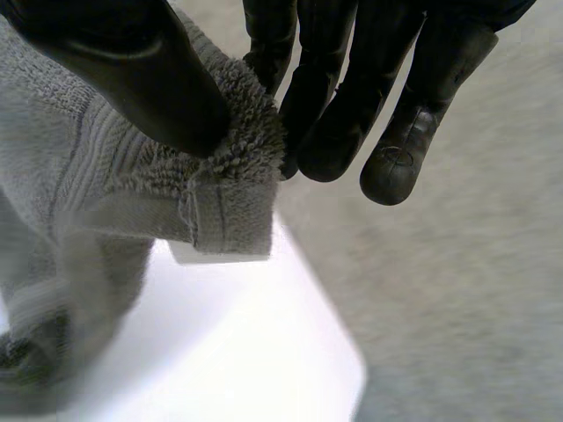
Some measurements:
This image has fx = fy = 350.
- How much farther off is point <358, 329> than point <454, 164>? Tell me briefly.
- Point <358, 329> is more remote from the camera than point <454, 164> by 134 mm.
- How much farther off is point <368, 216> than point <268, 308>? Tell me briefly.
- Point <368, 216> is more remote from the camera than point <268, 308> by 114 mm.
- How much farther off is point <385, 405> than point <211, 288>? Tell me briefly.
- Point <385, 405> is more remote from the camera than point <211, 288> by 246 mm.
- How much distance separates the camera from point <471, 147>? Tell me briefly.
- Point <471, 147> is at a depth of 595 mm.
- Not the pixel distance, the real one: how far is point <385, 405> from point <471, 147>? Tell me briefly.
- The distance from point <385, 405> to point <471, 147> is 565 mm.
- Please compute the straight-line distance between point <368, 216> and point <358, 329>. Tell me briefly.
- The distance separating point <368, 216> and point <358, 329> is roughly 249 mm.
- What distance is there between point <211, 288> and point <454, 164>? Tell me briefly.
- Point <211, 288> and point <454, 164> are 465 mm apart.
